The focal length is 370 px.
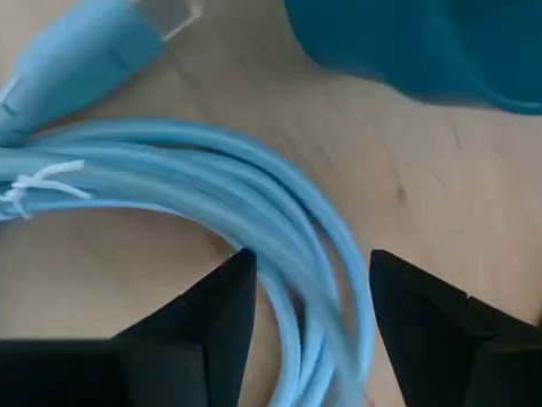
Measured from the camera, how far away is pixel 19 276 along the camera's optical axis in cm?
10.3

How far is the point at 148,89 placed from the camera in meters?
0.099

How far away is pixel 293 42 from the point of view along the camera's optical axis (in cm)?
10.5

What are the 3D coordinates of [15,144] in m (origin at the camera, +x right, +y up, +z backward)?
(-0.062, 0.014, -0.091)

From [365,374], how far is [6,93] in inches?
5.66

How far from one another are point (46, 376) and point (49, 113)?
76 millimetres

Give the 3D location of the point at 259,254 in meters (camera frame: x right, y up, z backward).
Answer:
(-0.003, -0.015, -0.111)

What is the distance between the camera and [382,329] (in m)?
0.096

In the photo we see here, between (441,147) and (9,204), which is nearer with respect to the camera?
(9,204)

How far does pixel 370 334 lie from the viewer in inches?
5.24

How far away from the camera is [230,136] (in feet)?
0.332

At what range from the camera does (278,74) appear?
106mm

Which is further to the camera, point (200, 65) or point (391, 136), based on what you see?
point (391, 136)

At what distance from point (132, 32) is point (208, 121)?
2.9 centimetres

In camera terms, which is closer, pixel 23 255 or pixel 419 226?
pixel 23 255

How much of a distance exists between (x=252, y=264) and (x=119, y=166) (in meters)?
0.042

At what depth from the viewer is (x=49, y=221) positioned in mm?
101
